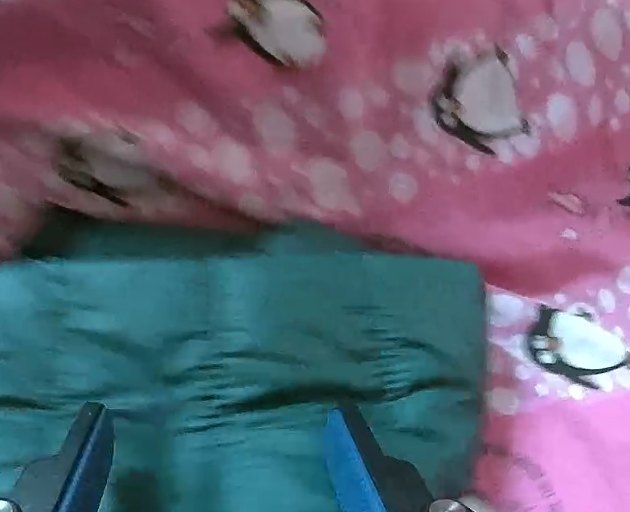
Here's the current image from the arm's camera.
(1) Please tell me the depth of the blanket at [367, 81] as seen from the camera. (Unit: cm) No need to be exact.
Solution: ~22 centimeters
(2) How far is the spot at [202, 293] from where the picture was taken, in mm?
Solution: ~157 millimeters
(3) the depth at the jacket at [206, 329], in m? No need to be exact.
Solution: ~0.15 meters
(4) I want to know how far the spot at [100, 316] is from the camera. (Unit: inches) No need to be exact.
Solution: ~6 inches
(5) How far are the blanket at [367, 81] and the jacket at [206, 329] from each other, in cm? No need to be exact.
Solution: ~14 centimeters
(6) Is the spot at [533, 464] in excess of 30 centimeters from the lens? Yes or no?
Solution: no
